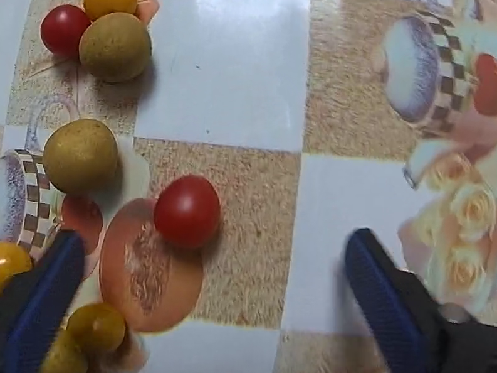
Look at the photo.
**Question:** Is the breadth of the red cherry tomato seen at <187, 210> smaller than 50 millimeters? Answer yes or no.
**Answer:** Yes.

